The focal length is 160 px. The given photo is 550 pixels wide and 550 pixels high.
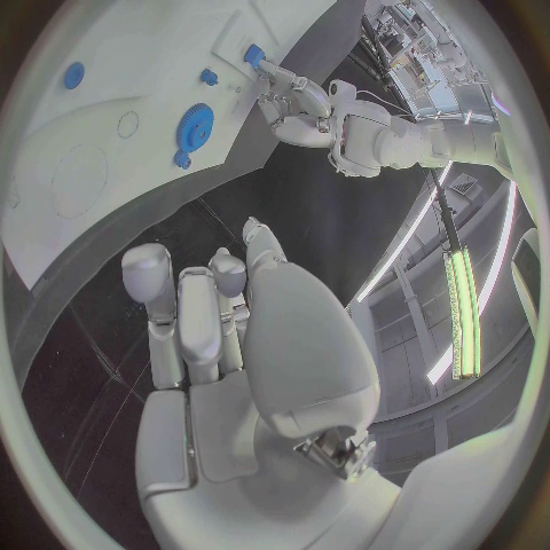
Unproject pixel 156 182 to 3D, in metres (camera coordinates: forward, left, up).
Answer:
(0.178, 0.170, 0.110)

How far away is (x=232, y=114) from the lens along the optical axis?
217 mm

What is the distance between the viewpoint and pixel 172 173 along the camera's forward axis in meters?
0.198

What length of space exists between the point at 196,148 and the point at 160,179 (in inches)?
2.62

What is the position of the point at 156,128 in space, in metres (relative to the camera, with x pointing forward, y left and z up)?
(0.117, 0.130, 0.134)

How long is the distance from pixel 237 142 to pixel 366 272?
3.544 ft

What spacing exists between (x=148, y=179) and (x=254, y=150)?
39.0 cm

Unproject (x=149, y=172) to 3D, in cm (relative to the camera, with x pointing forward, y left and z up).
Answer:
(15.3, 16.2, 11.1)

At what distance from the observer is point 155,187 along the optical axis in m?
0.182

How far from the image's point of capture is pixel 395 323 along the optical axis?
6.900ft

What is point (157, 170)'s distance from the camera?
16.4 centimetres

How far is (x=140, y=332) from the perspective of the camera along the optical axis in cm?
51.2

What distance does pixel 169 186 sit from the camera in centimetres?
21.3

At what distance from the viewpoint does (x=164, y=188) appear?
0.206 m

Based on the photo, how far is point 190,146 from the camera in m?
0.171

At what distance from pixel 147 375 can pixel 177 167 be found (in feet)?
2.298
